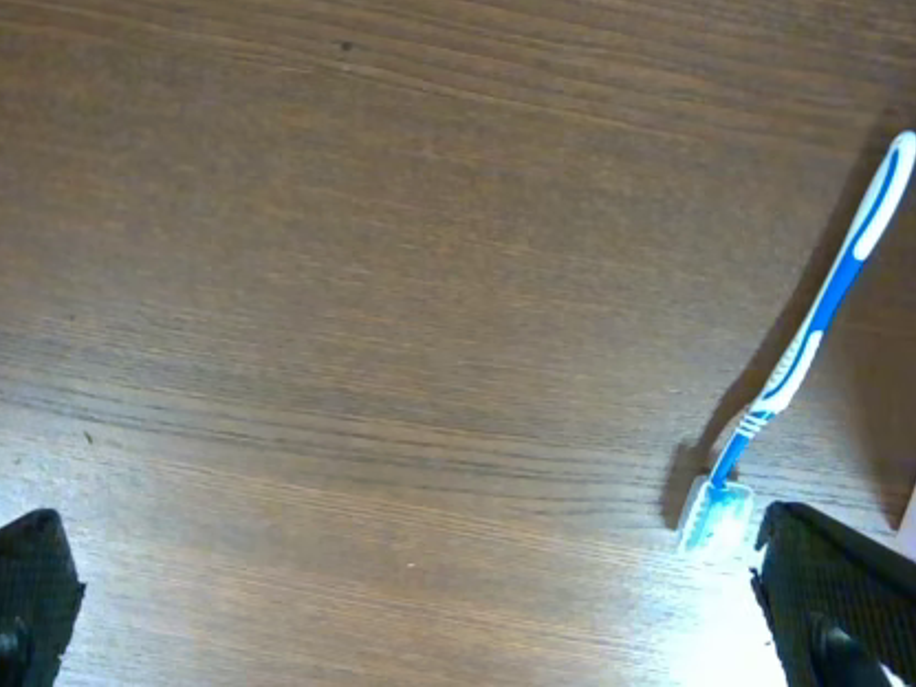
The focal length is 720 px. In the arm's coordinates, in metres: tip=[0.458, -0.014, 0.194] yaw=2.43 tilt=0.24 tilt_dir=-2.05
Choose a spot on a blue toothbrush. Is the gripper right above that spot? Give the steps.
Blue toothbrush: at (718, 507)
Spot straight below the gripper: (451, 266)
Gap right in the picture: about 0.115 m
Gap up in the picture: about -0.099 m
Picture right, in the arm's axes = (cos(yaw), sin(yaw)) = (cos(2.43), sin(2.43)) = (-0.757, 0.653)
Picture up, in the arm's axes = (-sin(yaw), cos(yaw)) = (-0.653, -0.757)
Move = gap right * picture right + gap up * picture up = 0.115 * (-0.757, 0.653) + (-0.099) * (-0.653, -0.757) = (-0.022, 0.150) m
New position = tip + move = (0.458, -0.014) + (-0.022, 0.150) = (0.436, 0.136) m
Distance to move = sqrt((-0.022)^2 + 0.150^2) = 0.152 m
Lined up (within 0.02 m)? 0.152 >= 0.02, so no
